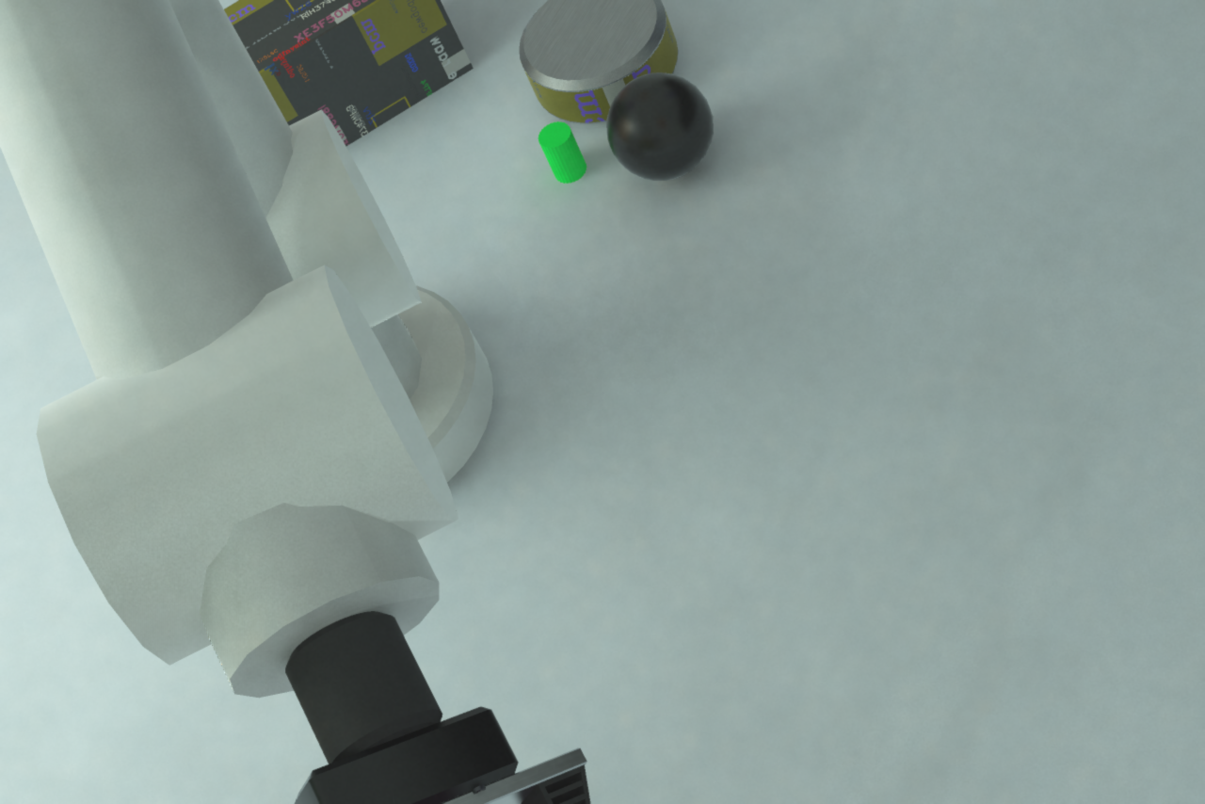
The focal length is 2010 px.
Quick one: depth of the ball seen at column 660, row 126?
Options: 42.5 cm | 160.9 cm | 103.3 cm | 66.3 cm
103.3 cm
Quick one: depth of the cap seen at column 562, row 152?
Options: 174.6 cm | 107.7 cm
107.7 cm
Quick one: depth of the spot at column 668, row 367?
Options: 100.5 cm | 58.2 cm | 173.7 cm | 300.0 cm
100.5 cm
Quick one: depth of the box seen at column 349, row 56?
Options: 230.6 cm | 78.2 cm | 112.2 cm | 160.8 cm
112.2 cm
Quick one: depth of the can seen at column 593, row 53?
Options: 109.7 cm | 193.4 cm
109.7 cm
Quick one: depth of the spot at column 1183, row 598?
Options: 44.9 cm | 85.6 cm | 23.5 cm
85.6 cm
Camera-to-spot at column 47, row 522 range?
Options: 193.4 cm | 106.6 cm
106.6 cm
